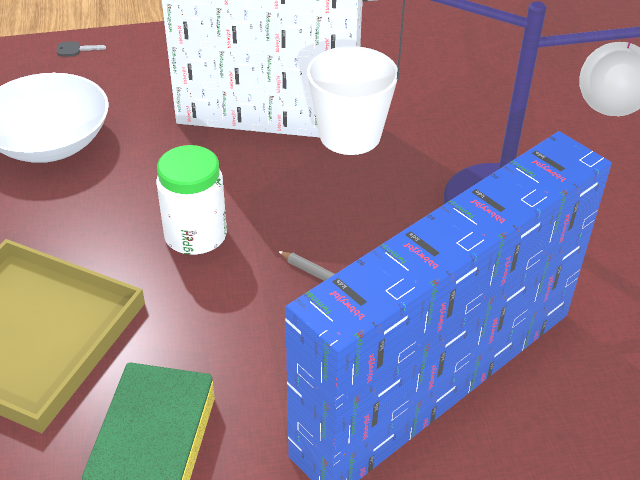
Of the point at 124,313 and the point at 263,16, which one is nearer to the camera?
the point at 124,313

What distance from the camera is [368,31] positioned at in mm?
1224

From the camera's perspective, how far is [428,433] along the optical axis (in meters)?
0.792

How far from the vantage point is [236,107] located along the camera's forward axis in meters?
1.054

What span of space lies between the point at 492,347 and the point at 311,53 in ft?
1.231

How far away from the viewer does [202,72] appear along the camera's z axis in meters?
1.028

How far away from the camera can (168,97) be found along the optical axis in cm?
111.9

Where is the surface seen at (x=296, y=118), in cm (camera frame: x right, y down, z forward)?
(-2.6, -13.4, 105.3)

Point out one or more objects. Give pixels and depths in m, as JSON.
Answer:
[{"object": "ball", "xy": [612, 79], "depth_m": 0.838}, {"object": "bowl", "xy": [49, 116], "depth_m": 1.082}]

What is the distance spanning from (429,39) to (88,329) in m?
0.596

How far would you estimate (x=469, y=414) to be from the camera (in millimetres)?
806

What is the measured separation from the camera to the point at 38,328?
86.3cm

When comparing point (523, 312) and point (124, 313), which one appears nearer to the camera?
point (523, 312)

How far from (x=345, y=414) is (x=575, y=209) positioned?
250mm

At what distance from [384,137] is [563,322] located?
0.309 m

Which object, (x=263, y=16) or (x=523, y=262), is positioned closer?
(x=523, y=262)

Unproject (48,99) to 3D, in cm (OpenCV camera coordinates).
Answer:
(-30.7, -15.9, 108.3)

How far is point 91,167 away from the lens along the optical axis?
1.028 metres
